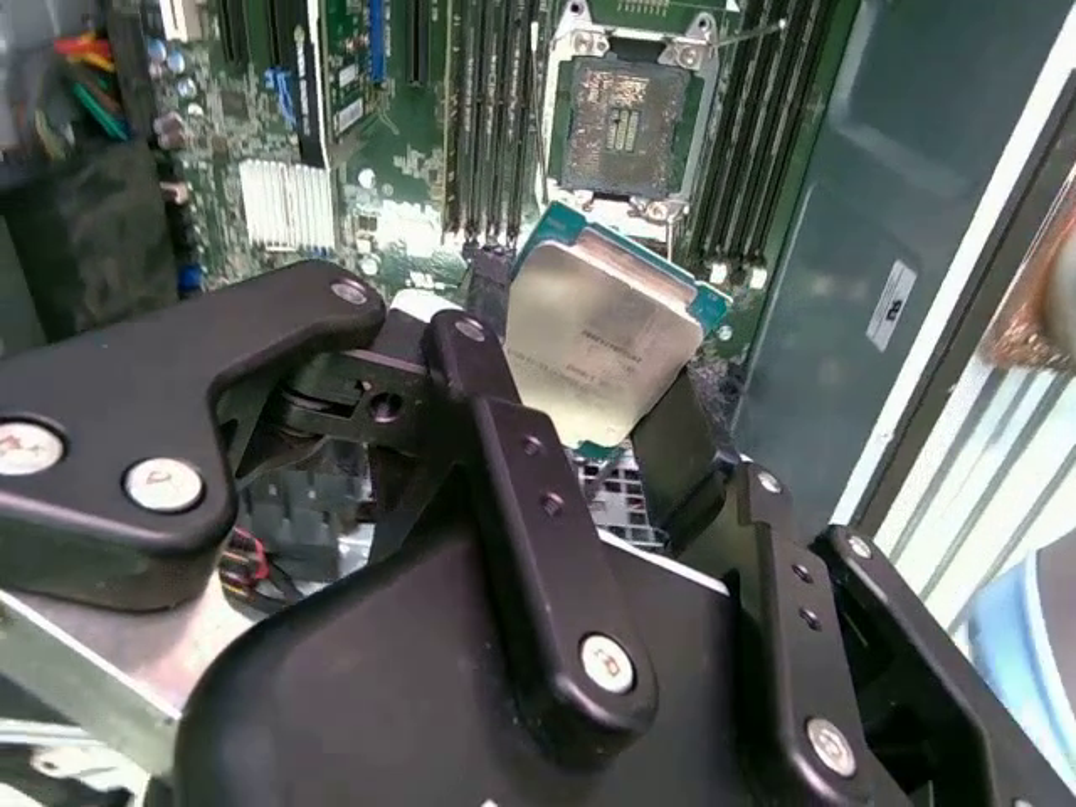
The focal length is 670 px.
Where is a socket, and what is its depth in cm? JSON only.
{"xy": [621, 126], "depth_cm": 31.0}
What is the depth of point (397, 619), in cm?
6.4
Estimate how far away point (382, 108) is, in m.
0.309
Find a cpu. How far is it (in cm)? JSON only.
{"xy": [597, 345], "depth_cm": 14.2}
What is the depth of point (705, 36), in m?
0.288
